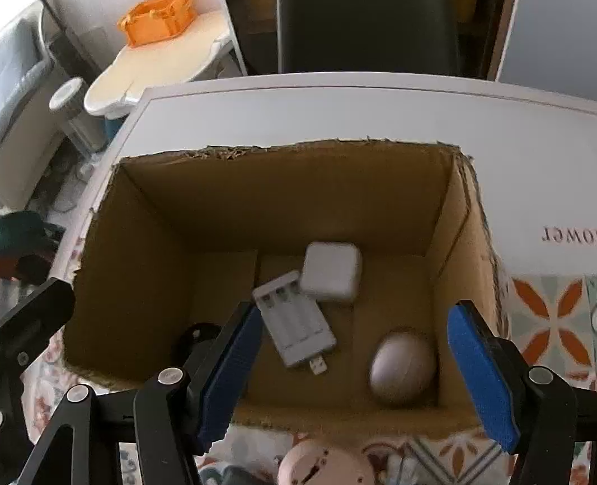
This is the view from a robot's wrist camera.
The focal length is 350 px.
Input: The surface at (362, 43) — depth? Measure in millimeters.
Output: 650 millimeters
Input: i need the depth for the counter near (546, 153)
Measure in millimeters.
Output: 331 millimeters
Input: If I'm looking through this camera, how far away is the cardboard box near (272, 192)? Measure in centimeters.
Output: 23.5 centimeters
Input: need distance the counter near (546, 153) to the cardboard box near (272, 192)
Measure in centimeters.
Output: 33.9 centimeters
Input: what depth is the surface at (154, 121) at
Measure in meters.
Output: 0.489 meters
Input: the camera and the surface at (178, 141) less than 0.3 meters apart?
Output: No
